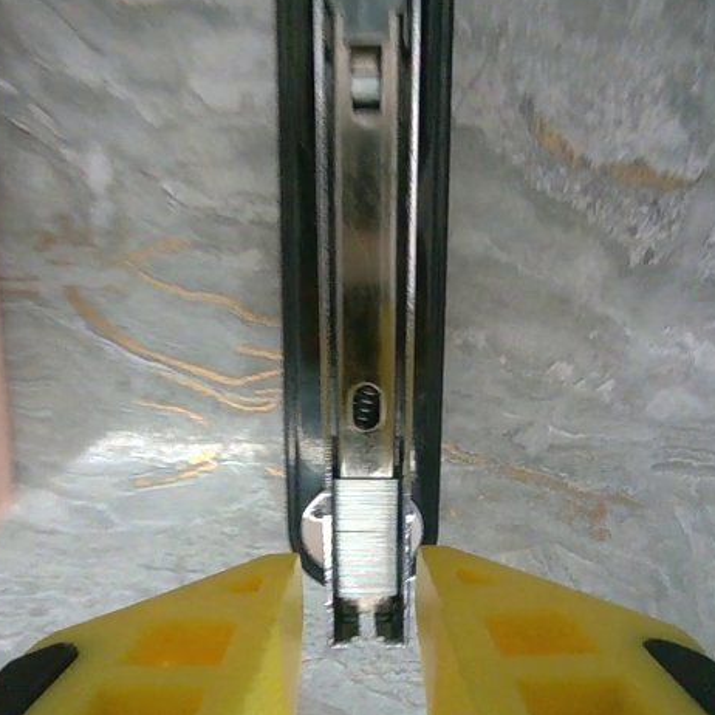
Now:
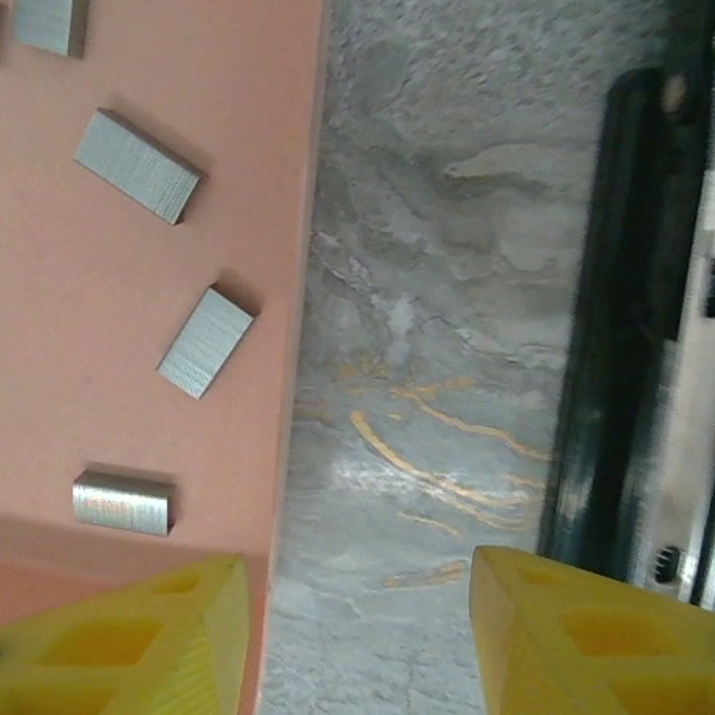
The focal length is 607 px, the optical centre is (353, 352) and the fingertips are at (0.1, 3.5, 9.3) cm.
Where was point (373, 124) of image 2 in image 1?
out of view
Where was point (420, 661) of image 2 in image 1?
[188, 568]
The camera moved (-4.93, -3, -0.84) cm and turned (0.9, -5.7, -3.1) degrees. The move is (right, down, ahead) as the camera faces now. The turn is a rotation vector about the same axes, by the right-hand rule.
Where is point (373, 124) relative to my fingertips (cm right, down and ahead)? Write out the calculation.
Same point in image 1: out of view, so can't triangulate
Depth: about 12.6 cm
Right of the camera = (x - centre x) * depth / focal length = (373 - 353) * 12.6 / 607 = 0.4 cm
Down from the camera = (y - centre y) * depth / focal length = (124 - 352) * 12.6 / 607 = -4.7 cm
Offset = (right, down, depth) - fingertips = (0.4, -4.7, 12.6) - (0.1, 3.5, 9.3) = (0.3, -8.2, 3.3) cm
Between the fingers? no
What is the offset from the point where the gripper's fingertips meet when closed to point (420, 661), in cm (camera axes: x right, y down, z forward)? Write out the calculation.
Same point in image 1: (188, 568)
Lens distortion: small
Corrected for the turn = (188, 568) rotated by (-0.9, 5.7, 3.1) degrees = (239, 566)
Disparity in x = 239 - 420 = -181 px
Pixels from centre = 239 - 353 = -114 px
Depth = (focal length * move right - pixels from centre * move ahead) / disparity = (607 * (-4.93) - (-114) * (-0.84)) / (-181) = (-2992.51 - 95.76) / (-181) = -3088.27 / (-181) = 17.1 cm
Right of the camera = (x - centre x) * depth / focal length = (420 - 353) * 17.1 / 607 = 1.9 cm
Down from the camera = (y - centre y) * depth / focal length = (661 - 352) * 17.1 / 607 = 8.7 cm
Offset = (right, down, depth) - fingertips = (1.9, 8.7, 17.1) - (0.1, 3.5, 9.3) = (1.8, 5.2, 7.8) cm
Between the fingers? no
